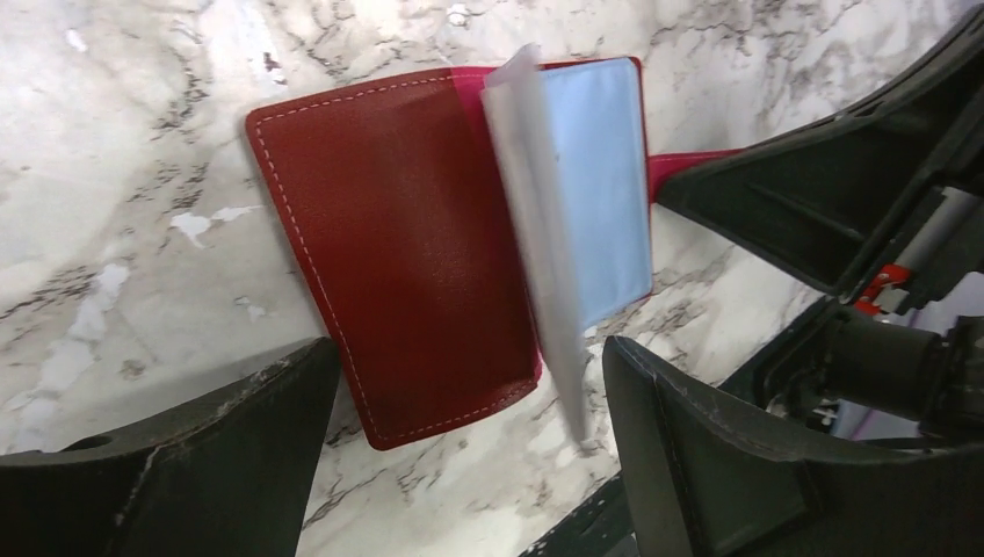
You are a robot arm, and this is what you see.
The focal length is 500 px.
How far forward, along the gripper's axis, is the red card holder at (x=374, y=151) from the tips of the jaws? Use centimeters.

about 4.0 centimeters

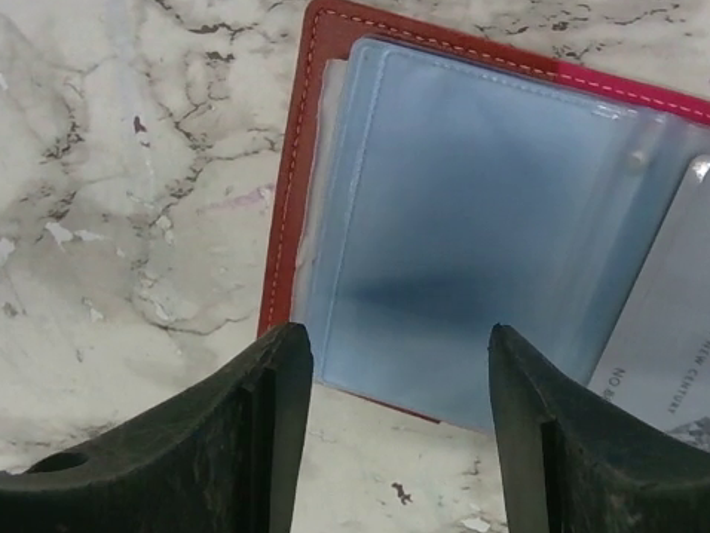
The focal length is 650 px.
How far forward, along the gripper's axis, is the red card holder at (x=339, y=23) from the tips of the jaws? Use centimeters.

about 5.2 centimeters

